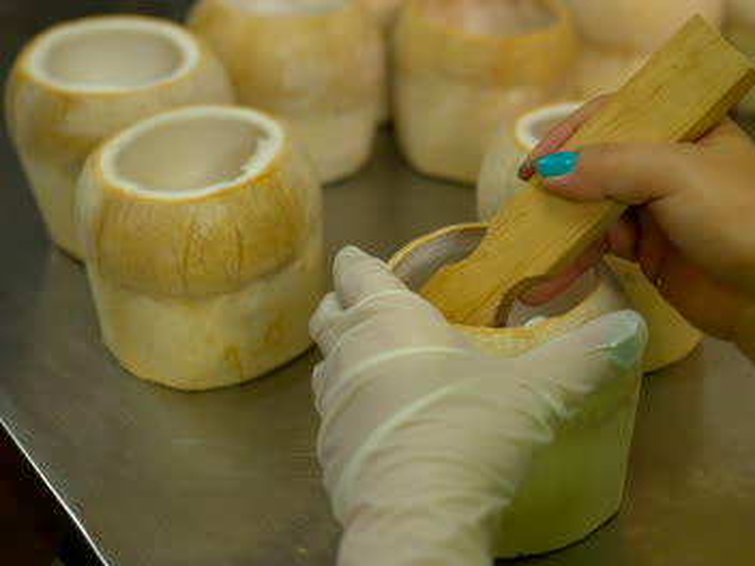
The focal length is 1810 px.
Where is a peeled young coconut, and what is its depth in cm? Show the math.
Pixel: (580, 440)
Endpoints: (481, 226), (593, 530)
Size in the image = √((593 − 481)² + (530 − 226)²) = 324 px
Actual size ≈ 14.0 cm
Distance = focal length × actual size ÷ size in the image = 1810 × 14.0 ÷ 324 = 78.2 cm
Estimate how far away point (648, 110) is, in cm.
76.2
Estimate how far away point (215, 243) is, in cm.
84.0
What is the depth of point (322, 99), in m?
1.004
